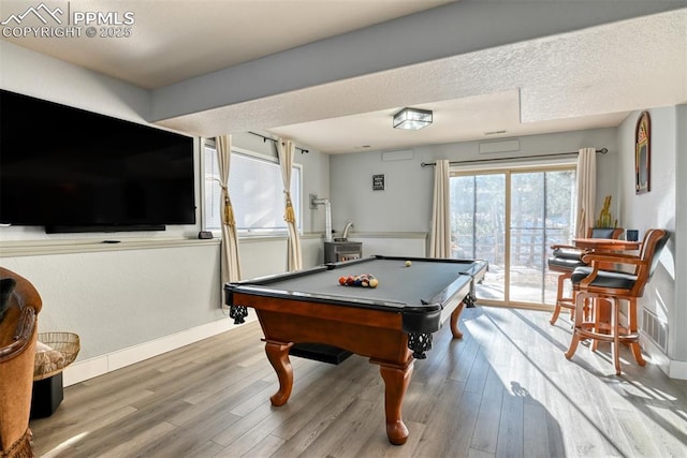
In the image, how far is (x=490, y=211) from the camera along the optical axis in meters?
5.21

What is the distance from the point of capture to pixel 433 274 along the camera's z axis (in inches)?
117

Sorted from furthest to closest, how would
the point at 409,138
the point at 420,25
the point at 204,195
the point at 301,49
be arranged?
the point at 409,138
the point at 204,195
the point at 301,49
the point at 420,25

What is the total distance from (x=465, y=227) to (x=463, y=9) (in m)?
3.92

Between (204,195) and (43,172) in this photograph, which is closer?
(43,172)

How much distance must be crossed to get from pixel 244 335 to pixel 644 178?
14.1ft

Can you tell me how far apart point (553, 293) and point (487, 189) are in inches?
68.9

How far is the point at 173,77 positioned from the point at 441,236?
3.98 meters

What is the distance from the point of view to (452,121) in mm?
4172

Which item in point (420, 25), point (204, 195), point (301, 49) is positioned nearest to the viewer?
point (420, 25)

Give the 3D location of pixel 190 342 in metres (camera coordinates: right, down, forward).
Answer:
(-1.55, 1.15, 3.50)

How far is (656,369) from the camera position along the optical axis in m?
2.80

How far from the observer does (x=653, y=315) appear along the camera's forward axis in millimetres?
3025

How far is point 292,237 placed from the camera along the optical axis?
4852mm

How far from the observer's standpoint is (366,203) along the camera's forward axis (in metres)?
5.93

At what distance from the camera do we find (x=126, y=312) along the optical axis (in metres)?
2.93

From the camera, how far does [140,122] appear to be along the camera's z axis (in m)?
3.08

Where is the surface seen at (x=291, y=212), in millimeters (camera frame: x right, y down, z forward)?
(-730, -226, 4832)

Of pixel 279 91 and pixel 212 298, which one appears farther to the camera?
pixel 212 298

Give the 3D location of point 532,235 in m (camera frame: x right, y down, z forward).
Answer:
(2.74, 0.09, 4.98)

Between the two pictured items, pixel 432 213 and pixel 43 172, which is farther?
pixel 432 213

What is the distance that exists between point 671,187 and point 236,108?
3482 millimetres

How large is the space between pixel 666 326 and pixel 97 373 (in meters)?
4.55
